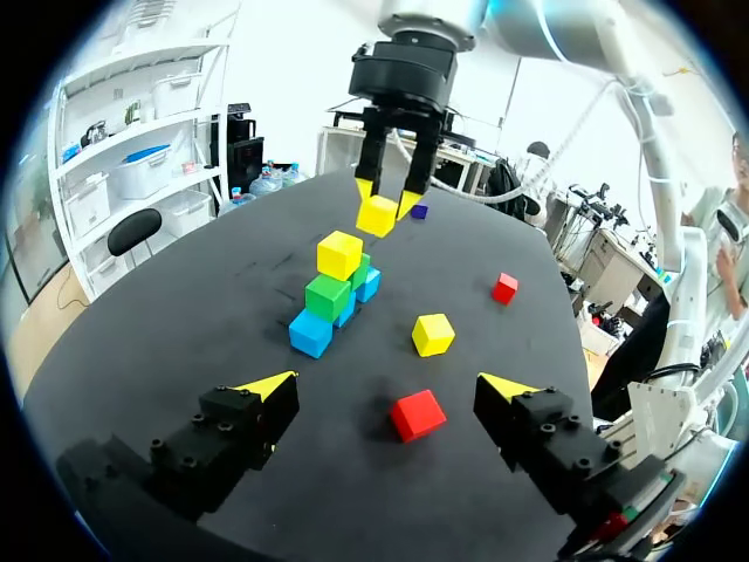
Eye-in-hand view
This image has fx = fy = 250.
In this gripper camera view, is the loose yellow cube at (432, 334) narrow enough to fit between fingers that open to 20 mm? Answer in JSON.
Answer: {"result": false}
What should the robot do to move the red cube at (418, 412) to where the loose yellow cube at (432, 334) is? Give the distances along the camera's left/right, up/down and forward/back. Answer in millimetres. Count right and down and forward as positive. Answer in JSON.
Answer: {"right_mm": 20, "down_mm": -49, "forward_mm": 64}
